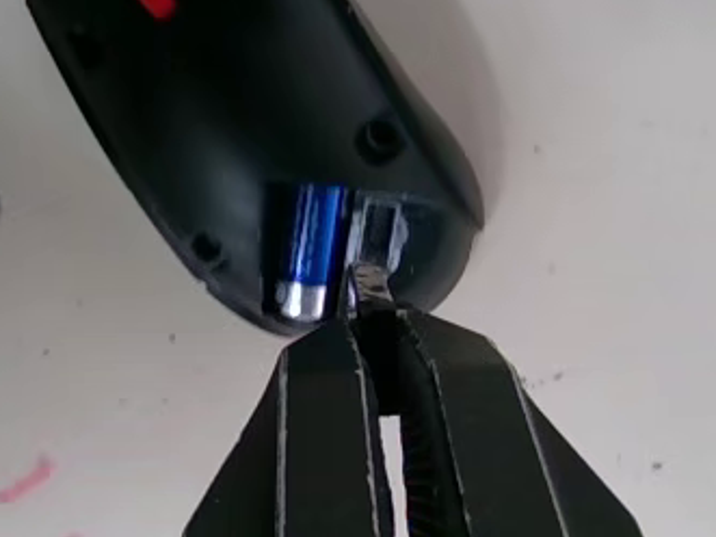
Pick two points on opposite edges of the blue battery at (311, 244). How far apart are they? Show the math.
Physical size ≈ 2.8 cm
Edge pixels: (296, 321), (323, 187)
Size in the image = √((323 − 296)² + (321 − 187)²) = 137 px
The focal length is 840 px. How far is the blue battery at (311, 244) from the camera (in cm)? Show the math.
Distance = focal length × physical size / size in the image = 840 × 2.8 / 137 = 17.2 cm
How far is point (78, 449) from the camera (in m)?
0.219
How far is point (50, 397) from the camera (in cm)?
21.4
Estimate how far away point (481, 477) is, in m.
0.066
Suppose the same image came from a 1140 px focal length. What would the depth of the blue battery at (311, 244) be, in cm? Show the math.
Distance = focal length × physical size / size in the image = 1140 × 2.8 / 137 = 23.3 cm
